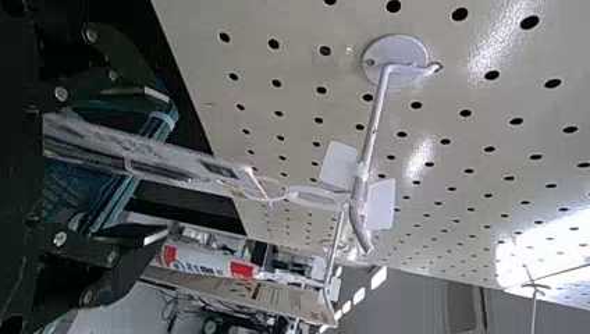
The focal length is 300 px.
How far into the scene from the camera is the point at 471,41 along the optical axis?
5.57 inches

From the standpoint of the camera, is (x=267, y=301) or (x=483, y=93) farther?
(x=267, y=301)

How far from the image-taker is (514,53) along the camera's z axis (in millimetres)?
142

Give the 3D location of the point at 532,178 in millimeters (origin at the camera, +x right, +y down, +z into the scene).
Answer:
(172, 9, 216)

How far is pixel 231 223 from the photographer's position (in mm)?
521

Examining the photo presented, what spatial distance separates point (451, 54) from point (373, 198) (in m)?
0.09

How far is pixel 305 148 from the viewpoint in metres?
0.25

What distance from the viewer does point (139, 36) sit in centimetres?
22.5

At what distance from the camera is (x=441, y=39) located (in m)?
0.14

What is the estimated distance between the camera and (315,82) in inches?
7.28

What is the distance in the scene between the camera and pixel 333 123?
8.37 inches

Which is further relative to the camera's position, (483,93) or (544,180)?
(544,180)

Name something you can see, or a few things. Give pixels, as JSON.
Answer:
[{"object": "white tie", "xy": [306, 195]}]

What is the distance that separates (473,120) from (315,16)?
11.4 centimetres

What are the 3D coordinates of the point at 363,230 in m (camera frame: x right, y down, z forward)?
(0.026, 0.024, 0.114)

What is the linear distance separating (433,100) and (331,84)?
0.199ft

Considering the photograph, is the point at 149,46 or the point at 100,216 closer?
the point at 100,216

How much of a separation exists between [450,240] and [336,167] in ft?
0.91
